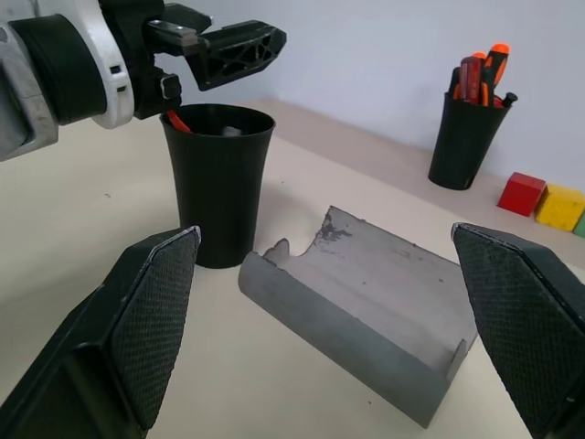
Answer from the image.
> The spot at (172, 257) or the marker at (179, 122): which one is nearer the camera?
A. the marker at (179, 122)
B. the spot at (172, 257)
B
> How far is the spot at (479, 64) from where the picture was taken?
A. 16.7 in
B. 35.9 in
A
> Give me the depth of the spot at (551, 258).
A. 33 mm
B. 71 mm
B
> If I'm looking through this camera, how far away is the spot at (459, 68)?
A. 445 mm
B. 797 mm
A
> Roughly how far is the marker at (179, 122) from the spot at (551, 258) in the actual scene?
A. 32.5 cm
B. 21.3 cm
B
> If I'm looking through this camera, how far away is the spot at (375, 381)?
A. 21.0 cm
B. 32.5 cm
A
